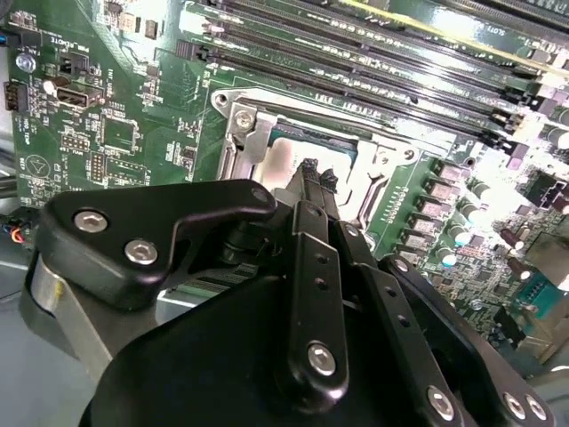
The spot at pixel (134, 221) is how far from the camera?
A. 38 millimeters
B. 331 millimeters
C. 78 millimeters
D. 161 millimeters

C.

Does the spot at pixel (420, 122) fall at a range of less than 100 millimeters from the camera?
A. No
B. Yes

A.

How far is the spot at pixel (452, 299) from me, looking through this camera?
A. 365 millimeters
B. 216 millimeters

B.

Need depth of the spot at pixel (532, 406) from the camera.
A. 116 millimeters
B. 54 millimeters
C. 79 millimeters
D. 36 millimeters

C.

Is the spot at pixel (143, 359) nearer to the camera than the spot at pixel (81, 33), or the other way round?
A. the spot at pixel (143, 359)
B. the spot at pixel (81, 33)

A.

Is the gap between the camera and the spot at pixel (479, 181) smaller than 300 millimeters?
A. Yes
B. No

A.

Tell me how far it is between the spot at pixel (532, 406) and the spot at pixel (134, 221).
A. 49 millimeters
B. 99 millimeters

B.

